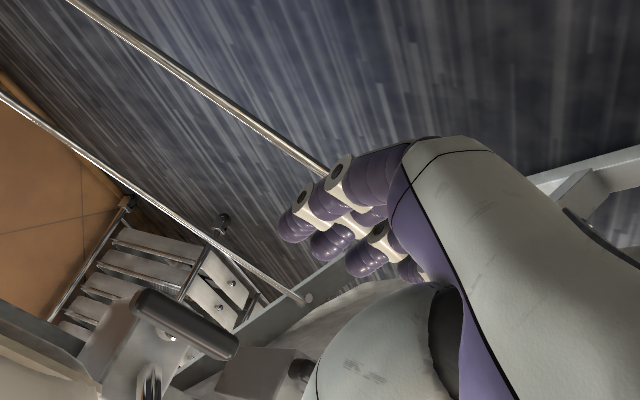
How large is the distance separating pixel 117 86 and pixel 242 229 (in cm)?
51.8

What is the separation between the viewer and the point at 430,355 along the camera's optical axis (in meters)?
0.094

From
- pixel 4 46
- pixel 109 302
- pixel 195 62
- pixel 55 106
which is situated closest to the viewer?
pixel 195 62

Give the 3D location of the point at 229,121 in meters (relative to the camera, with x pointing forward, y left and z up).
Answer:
(0.995, 0.170, 0.147)

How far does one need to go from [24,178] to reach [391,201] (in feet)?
4.492

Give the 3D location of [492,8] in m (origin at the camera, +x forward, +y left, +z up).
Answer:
(0.583, -0.190, 0.211)

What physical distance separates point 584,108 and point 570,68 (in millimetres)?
66

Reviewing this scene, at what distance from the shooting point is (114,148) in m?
1.313

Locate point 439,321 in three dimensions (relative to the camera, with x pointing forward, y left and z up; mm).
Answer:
(96, -22, -22)

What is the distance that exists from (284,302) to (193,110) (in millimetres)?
416

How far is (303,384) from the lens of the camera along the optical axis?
0.946 ft

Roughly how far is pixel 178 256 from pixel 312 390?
1304 millimetres

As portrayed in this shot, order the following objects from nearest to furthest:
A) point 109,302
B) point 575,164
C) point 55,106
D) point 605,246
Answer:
1. point 605,246
2. point 575,164
3. point 55,106
4. point 109,302

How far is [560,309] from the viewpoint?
0.078 m

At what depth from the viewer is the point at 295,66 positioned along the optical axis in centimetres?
79.2

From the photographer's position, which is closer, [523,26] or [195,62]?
[523,26]

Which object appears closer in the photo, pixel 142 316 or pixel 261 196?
pixel 142 316

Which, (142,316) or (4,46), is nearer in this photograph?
(142,316)

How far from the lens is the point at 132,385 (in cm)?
24.6

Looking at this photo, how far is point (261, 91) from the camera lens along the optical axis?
87.7 centimetres

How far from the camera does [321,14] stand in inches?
27.08

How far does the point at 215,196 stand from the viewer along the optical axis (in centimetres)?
131.2

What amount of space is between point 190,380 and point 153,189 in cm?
79.4
